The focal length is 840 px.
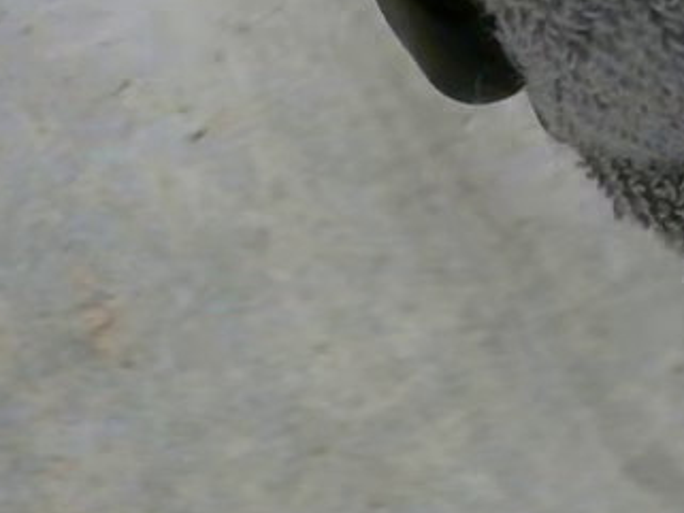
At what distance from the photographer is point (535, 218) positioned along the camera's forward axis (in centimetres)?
64.4

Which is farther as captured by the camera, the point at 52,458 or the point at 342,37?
the point at 342,37

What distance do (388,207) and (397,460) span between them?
18.0cm

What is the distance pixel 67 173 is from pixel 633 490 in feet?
1.510

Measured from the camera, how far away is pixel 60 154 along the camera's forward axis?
58.2 centimetres

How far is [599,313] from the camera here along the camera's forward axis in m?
0.639

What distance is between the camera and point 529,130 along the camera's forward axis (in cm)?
65.9

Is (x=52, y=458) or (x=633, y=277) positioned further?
(x=633, y=277)

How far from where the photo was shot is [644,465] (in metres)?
0.622

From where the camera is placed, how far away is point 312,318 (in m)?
0.594

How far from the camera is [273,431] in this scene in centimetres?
57.3

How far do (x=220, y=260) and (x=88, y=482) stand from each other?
156 mm

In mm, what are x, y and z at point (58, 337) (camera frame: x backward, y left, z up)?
(-559, 173, -49)

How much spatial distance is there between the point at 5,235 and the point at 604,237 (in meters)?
0.428

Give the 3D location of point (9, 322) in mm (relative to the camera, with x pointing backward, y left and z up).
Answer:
(-555, 201, -39)

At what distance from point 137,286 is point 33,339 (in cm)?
6.7

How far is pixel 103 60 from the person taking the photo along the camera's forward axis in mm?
600

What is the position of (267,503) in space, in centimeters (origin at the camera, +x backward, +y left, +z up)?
(-56.3, 4.5, -15.7)

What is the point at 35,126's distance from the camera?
0.583 meters

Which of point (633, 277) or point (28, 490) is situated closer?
point (28, 490)

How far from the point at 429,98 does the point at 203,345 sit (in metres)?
0.250
